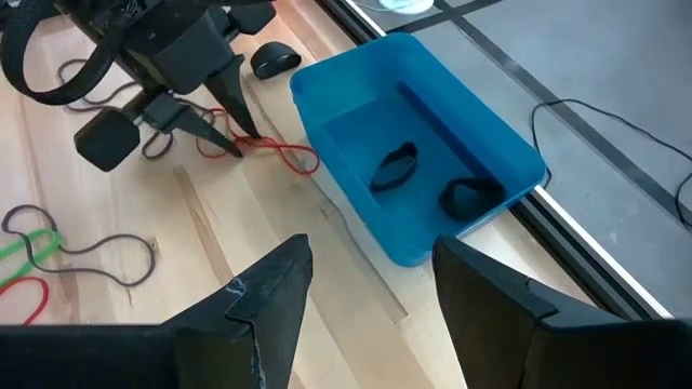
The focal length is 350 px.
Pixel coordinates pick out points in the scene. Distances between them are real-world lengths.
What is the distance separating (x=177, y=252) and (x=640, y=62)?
83.74 inches

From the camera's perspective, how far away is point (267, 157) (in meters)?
0.333

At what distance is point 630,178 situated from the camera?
4.288 ft

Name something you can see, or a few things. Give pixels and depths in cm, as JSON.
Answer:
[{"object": "blue basket", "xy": [433, 142], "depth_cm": 33.7}]

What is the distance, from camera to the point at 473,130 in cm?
30.1

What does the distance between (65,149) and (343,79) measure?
275 millimetres

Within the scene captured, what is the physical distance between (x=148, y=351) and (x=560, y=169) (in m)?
1.547

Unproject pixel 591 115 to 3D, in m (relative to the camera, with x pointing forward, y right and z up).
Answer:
(1.463, 1.040, 0.319)

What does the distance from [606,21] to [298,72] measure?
7.085 ft

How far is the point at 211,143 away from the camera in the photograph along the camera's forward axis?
1.116 ft

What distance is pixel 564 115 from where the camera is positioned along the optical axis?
4.798 feet

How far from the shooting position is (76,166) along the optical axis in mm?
326

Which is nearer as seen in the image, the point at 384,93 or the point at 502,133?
the point at 502,133

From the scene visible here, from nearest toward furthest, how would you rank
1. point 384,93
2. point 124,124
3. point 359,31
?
point 124,124 → point 384,93 → point 359,31

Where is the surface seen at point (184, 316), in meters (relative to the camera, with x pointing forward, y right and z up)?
(0.060, -0.027, -0.021)

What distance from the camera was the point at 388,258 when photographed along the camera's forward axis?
28.4 cm

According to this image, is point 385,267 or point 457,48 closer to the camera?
point 385,267

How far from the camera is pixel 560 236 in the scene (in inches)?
10.74
